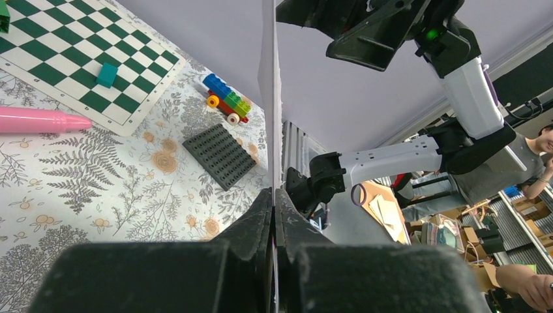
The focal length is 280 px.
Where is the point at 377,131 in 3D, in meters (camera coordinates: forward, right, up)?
(0.919, 0.326, 0.092)

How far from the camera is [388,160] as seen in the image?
556mm

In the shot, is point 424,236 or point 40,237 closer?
point 40,237

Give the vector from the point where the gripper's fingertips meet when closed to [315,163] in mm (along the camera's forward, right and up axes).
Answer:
(461, 85, 9)

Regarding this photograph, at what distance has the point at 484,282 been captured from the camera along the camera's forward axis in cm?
266.9

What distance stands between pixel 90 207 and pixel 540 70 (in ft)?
3.676

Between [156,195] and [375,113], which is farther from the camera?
[375,113]

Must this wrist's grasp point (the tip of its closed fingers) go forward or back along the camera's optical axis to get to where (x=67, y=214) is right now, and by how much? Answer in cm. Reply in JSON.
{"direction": "forward", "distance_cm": 20.2}

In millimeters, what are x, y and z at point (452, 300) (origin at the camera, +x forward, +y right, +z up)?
(29, 19, -15)

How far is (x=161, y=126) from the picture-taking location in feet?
1.766

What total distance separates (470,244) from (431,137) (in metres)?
3.269

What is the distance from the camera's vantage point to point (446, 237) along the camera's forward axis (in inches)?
107.71

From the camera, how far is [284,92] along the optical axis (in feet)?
2.767

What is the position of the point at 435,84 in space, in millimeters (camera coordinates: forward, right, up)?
(805, 455, 217)

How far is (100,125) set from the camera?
453 millimetres

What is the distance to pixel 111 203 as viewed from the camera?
39.5 centimetres

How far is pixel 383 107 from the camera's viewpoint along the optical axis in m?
0.861

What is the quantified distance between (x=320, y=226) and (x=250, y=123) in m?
0.322

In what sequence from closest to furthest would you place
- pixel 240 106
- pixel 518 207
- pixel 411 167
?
pixel 411 167 → pixel 240 106 → pixel 518 207

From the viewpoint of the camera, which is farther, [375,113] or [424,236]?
[424,236]

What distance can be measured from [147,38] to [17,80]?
320mm

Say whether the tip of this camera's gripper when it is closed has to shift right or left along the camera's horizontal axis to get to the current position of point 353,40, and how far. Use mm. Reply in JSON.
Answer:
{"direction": "right", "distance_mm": 75}

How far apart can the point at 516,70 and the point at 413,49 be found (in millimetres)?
319

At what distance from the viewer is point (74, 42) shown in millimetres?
512

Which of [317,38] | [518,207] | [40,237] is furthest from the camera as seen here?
[518,207]

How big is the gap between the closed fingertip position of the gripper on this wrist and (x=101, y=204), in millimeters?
341

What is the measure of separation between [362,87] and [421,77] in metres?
0.164
